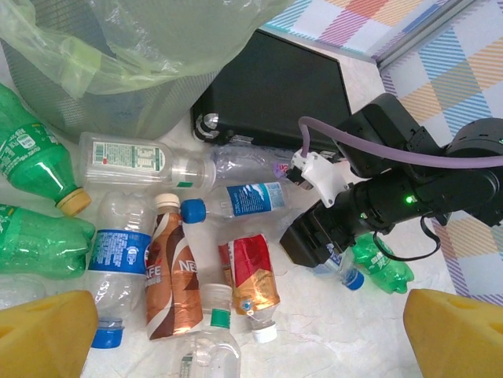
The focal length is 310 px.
forward gap from the gripper tips along the approach axis to the brown bottle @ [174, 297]: 168 mm
gripper lateral delta to the brown bottle: Left: 75 mm
